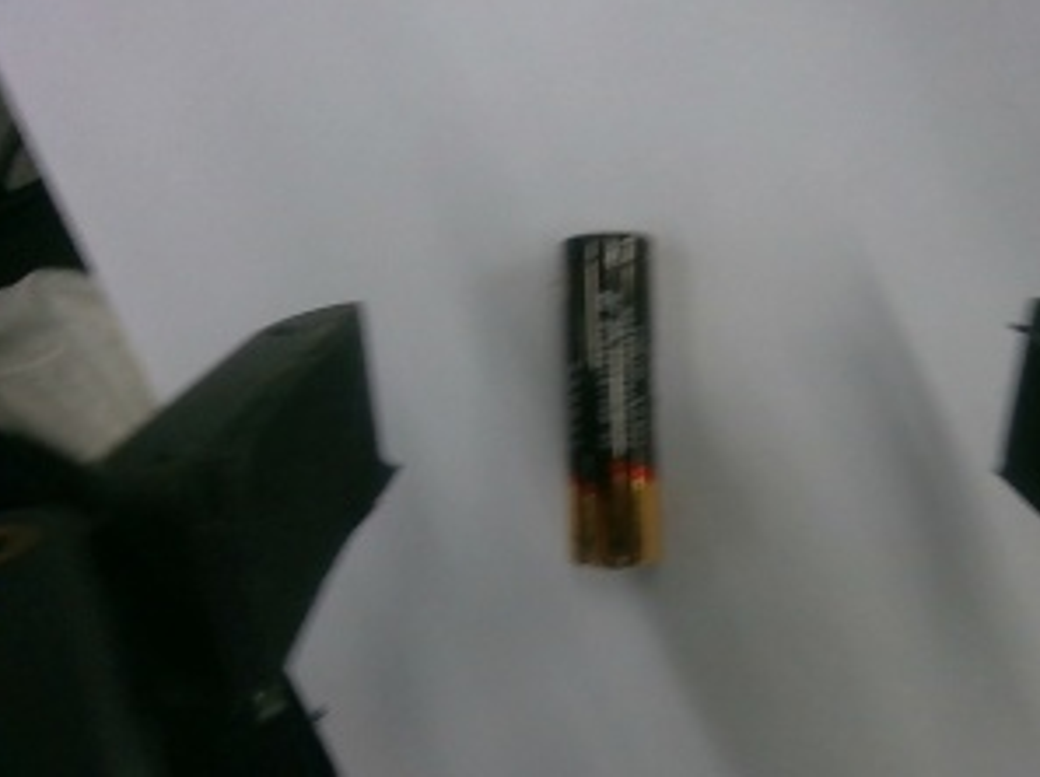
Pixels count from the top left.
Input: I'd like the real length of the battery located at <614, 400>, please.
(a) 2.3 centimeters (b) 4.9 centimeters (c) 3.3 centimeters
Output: (b)
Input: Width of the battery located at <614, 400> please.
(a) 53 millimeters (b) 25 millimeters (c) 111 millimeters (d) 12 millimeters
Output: (d)
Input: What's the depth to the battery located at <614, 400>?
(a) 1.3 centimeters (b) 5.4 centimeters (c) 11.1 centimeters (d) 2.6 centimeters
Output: (c)
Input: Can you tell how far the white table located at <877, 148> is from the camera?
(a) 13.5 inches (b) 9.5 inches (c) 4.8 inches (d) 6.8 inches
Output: (c)
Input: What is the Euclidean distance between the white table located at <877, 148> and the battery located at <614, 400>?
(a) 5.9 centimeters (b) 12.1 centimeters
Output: (a)
